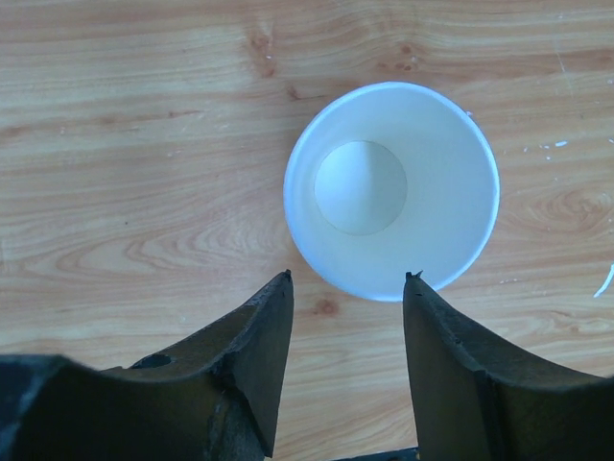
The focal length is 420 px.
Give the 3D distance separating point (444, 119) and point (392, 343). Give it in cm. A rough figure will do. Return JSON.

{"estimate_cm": 17}

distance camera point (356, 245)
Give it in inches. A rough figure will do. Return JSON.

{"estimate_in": 10}

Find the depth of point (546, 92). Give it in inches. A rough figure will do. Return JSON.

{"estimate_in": 10}

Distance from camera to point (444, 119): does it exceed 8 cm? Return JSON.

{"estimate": true}

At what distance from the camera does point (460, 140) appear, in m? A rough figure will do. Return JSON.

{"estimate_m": 0.17}

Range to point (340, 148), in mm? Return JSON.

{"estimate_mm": 268}

